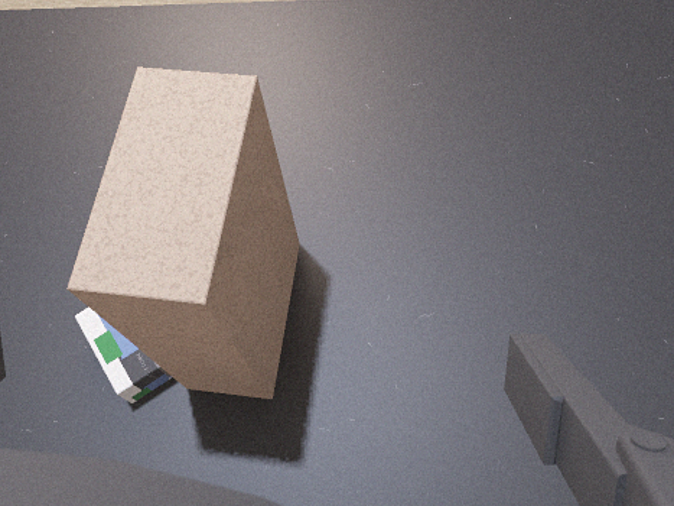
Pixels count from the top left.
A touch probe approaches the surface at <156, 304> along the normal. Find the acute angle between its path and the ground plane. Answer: approx. 1 degree
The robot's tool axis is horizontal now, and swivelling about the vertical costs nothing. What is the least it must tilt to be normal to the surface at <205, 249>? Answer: approx. 90 degrees
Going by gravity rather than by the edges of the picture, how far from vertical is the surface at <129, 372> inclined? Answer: approx. 90 degrees
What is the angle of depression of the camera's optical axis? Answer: approx. 65 degrees
